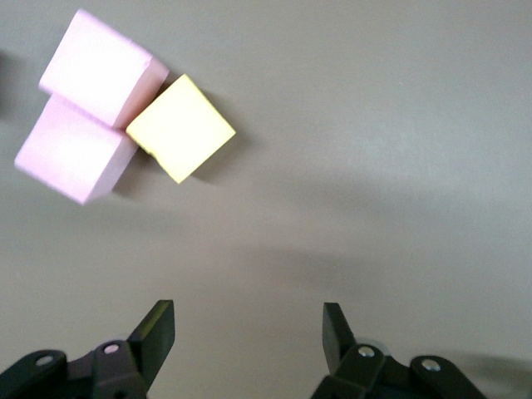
* **the yellowish block_width:** 2.4 inches
